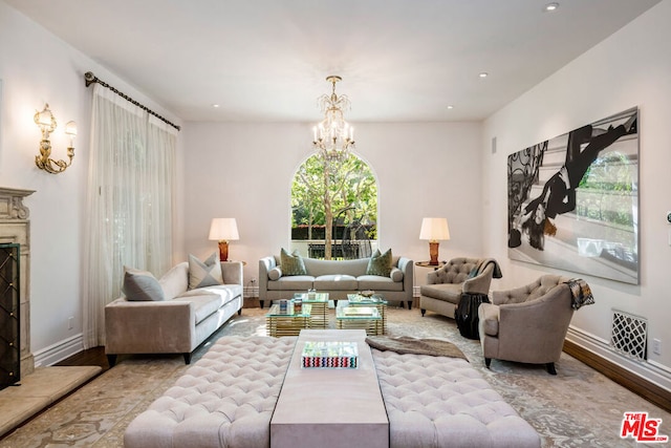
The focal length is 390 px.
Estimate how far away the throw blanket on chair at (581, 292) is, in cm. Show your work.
Endpoints: (570, 279), (580, 308)
Physical size ~ 25.8 cm
Size in pixels = sqrt((580 - 570)**2 + (308 - 279)**2) = 31 px
Depth = focal length * physical size / size in pixels = 390 * 25.8 / 31 = 324.6 cm
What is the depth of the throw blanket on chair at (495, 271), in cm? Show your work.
Endpoints: (477, 272), (502, 272)
Physical size ~ 30.3 cm
Size in pixels = 502 - 477 = 25 px
Depth = focal length * physical size / size in pixels = 390 * 30.3 / 25 = 472.7 cm
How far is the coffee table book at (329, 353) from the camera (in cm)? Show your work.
Endpoints: (301, 354), (358, 355)
Physical size ~ 34.5 cm
Size in pixels = sqrt((358 - 301)**2 + (355 - 354)**2) = 57 px
Depth = focal length * physical size / size in pixels = 390 * 34.5 / 57 = 236.1 cm
